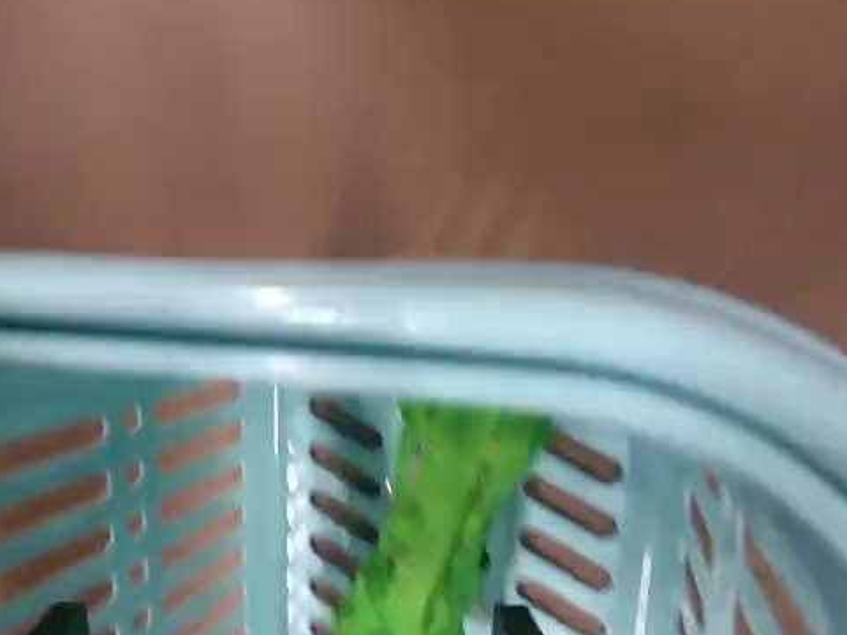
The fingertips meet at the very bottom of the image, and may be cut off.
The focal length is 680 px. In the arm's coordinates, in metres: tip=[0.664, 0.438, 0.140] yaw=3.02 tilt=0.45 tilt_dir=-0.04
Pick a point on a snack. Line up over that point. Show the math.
Snack: at (437, 518)
Spot straight below the gripper: (434, 482)
Offset right in the picture ≈ 0.001 m
Offset up in the picture ≈ -0.014 m
Picture right, in the arm's axes = (cos(yaw), sin(yaw)) = (cos(3.02), sin(3.02)) = (-0.993, 0.121)
Picture up, in the arm's axes = (-sin(yaw), cos(yaw)) = (-0.121, -0.993)
Move = offset right × picture right + offset up × picture up = 0.001 × (-0.993, 0.121) + (-0.014) × (-0.121, -0.993) = (0.001, 0.014) m
New position = tip + move = (0.664, 0.438) + (0.001, 0.014) = (0.665, 0.452) m
Length of the move = √(0.001² + 0.014²) = 0.014 m
Lined up already (within 0.02 m)? 0.014 < 0.02, so yes
